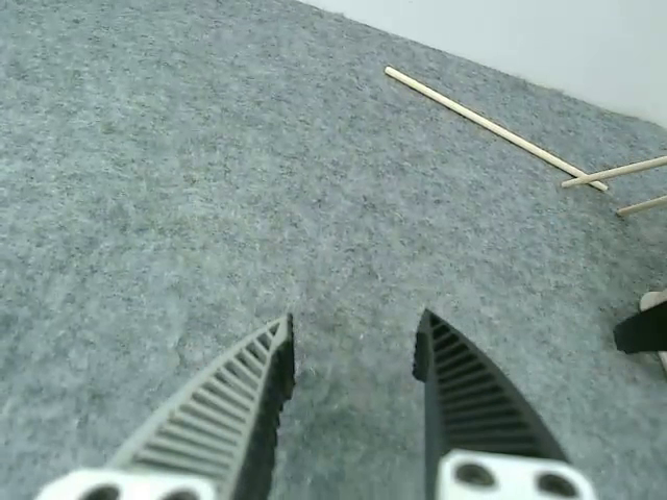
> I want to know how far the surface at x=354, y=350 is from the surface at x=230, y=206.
9.9 centimetres.
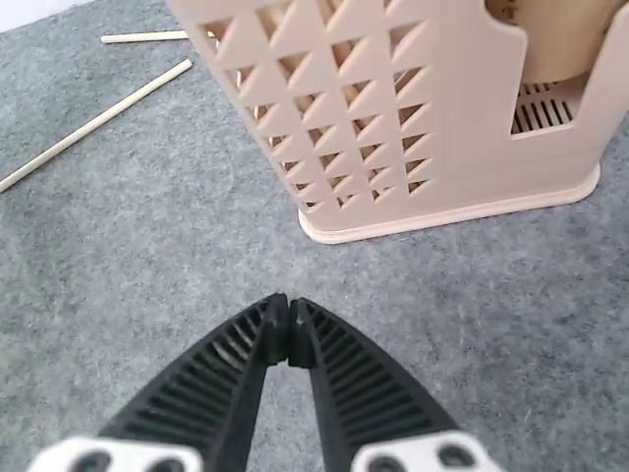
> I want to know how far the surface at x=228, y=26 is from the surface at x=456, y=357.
15.1 centimetres.
